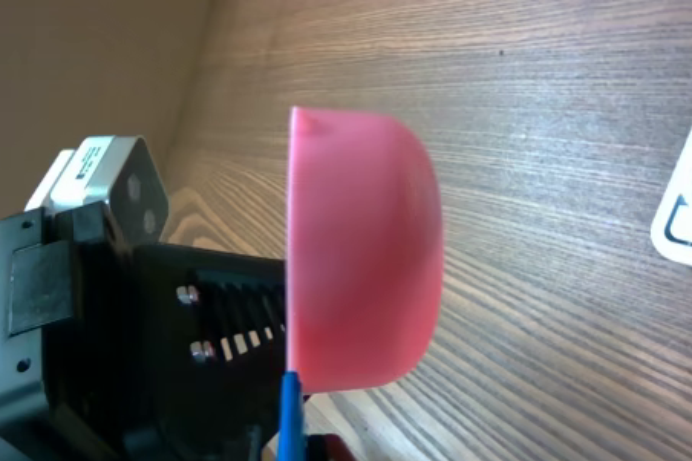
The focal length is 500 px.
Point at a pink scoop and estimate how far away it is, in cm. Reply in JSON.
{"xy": [363, 192], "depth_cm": 11.1}
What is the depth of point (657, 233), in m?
0.20
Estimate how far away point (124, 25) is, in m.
0.69
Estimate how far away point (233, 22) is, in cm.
66.1
